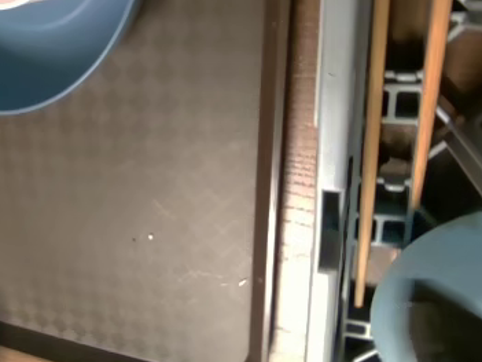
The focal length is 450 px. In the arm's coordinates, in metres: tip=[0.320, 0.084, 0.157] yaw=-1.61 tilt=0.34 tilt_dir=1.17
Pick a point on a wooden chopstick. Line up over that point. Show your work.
Wooden chopstick: pixel (364, 226)
Going straight down, the gripper lands at: (287, 133)
Error right in the picture ~ 0.045 m
Error up in the picture ~ -0.043 m
Picture right, in the arm's axes = (cos(yaw), sin(yaw)) = (cos(-1.61), sin(-1.61)) = (-0.039, -0.999)
Picture up, in the arm's axes = (-sin(yaw), cos(yaw)) = (0.999, -0.039)
Move = error right * picture right + error up * picture up = 0.045 * (-0.039, -0.999) + (-0.043) * (0.999, -0.039) = (-0.045, -0.043) m
Goal = tip + move = (0.320, 0.084) + (-0.045, -0.043) = (0.275, 0.041) m
Distance to move = sqrt((-0.045)**2 + (-0.043)**2) = 0.062 m
Lined up before the move (within 0.02 m)? 0.062 >= 0.02, so no
